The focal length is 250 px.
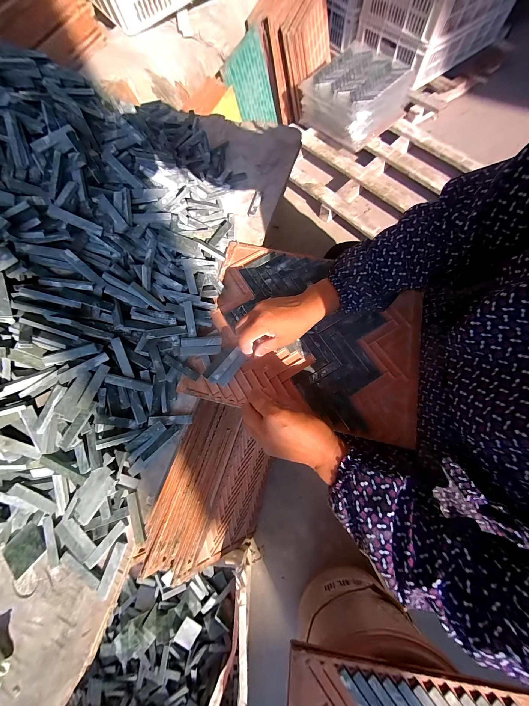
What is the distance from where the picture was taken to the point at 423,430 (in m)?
0.353

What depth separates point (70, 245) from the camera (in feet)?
1.173

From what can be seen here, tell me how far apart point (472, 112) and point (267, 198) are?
1.378m

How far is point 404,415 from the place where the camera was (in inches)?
14.57

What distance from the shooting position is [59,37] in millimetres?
682

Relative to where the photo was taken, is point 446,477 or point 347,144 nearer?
point 446,477

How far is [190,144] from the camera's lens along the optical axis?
52.0 centimetres

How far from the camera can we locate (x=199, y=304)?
410 mm

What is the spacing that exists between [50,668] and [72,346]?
370mm

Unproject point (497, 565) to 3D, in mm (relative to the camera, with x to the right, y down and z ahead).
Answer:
(196, 179, 211)

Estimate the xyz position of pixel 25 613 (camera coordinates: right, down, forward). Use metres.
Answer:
(-0.290, 0.316, 0.304)

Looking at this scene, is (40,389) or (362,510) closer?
(362,510)

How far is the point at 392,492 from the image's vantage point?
25.2 centimetres

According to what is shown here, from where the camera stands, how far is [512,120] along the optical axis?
3.775ft

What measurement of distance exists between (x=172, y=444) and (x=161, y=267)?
277mm

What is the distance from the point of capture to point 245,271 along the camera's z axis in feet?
1.469

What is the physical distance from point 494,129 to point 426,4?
0.579 metres

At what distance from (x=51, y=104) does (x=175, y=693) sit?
106.7cm

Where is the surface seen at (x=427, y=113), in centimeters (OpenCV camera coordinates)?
(71.7, -105.3, 110.2)

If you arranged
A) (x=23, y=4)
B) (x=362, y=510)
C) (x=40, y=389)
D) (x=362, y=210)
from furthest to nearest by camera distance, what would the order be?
(x=362, y=210)
(x=23, y=4)
(x=40, y=389)
(x=362, y=510)

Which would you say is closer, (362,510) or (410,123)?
(362,510)

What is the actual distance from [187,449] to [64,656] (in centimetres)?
29.0

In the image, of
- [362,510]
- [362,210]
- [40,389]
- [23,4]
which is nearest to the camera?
[362,510]
